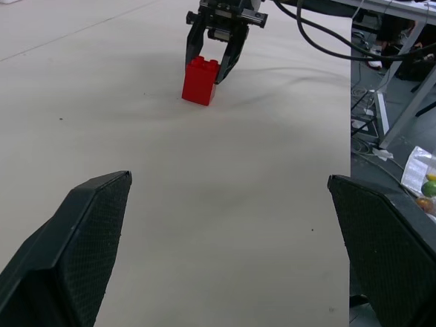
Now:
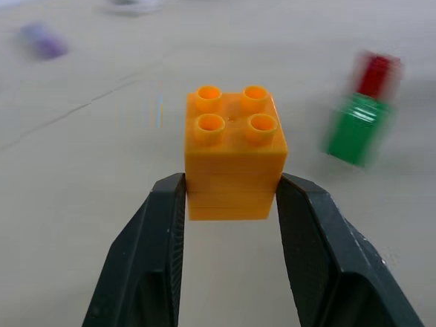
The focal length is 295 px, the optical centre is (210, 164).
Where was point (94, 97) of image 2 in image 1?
out of view
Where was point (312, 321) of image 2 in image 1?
on the gripper
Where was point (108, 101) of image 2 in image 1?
out of view
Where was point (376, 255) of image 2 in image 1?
on the gripper
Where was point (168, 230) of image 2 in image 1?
on the gripper
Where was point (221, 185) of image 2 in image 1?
out of view
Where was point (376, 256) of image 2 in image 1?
on the gripper
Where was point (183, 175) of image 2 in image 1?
on the gripper
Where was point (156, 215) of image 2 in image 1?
on the gripper
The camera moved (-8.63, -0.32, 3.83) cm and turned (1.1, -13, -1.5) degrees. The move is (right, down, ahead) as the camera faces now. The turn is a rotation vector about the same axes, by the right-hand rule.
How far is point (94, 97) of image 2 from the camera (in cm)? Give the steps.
In image 1: out of view, so can't triangulate
Estimated depth ≈ 29.2 cm
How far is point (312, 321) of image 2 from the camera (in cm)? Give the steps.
In image 1: it moves with the camera, so can't triangulate
Estimated depth ≈ 6.6 cm
